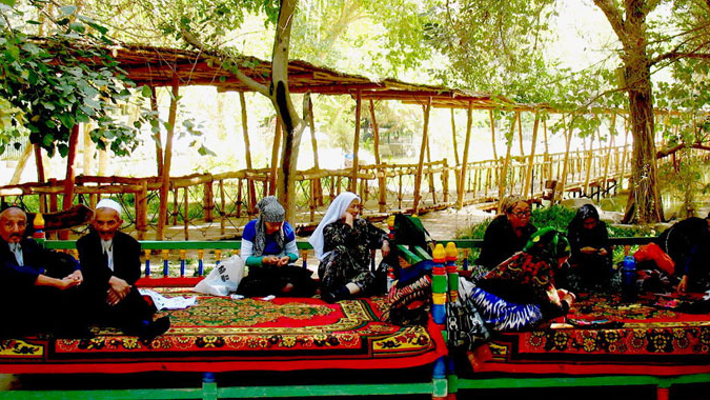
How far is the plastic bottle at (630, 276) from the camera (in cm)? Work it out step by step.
Edges: (629, 255), (629, 302)
Real span ≈ 36.5 cm
Span in pixels = 302 - 255 = 47 px
Focal length ≈ 760 px
Depth = focal length * real span / span in pixels = 760 * 36.5 / 47 = 590.2 cm
